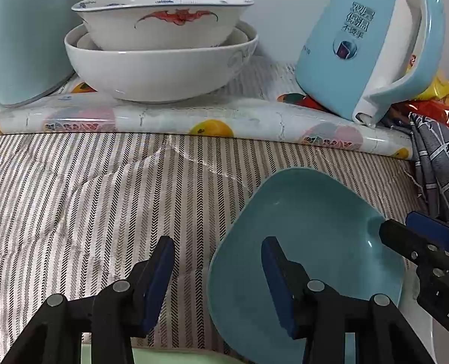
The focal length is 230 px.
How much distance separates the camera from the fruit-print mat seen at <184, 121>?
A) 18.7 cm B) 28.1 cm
A) 18.7 cm
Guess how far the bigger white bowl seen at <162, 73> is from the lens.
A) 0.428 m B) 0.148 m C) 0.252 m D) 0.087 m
B) 0.148 m
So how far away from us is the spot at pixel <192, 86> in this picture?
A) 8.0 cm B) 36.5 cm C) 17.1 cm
C) 17.1 cm
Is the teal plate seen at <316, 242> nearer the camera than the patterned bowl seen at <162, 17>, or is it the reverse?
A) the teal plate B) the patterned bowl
B) the patterned bowl
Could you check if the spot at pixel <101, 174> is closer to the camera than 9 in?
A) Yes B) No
A) Yes
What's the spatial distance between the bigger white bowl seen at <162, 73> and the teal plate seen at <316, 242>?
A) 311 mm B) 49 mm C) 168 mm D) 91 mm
C) 168 mm
